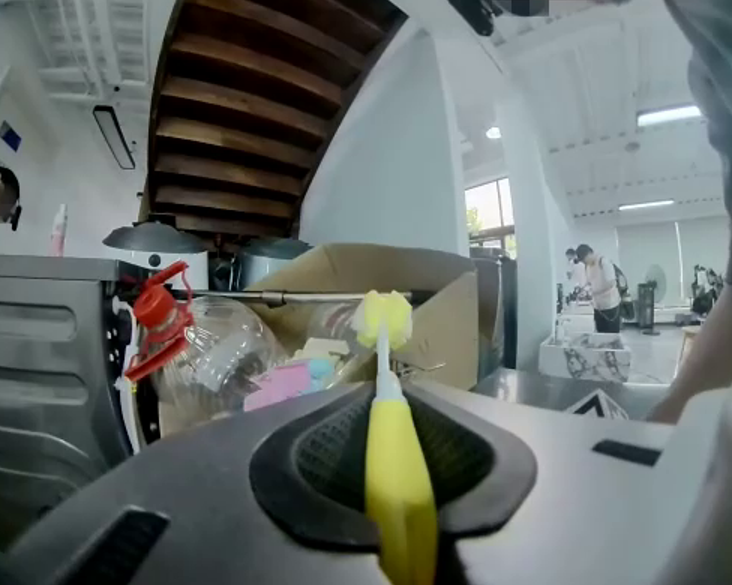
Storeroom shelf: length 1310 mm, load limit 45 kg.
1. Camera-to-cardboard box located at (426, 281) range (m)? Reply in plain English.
Along the camera's viewing axis, the cardboard box located at (426, 281) is 0.552 m out.
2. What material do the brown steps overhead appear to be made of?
Wood
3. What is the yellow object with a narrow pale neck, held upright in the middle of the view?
A small yellow brush
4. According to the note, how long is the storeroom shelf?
The storeroom shelf is 1310 mm long.
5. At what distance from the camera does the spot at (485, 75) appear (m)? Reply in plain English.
From where the picture was taken, the spot at (485, 75) is about 1.066 m away.
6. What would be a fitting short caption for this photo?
Gripper holding a brush beneath a staircase
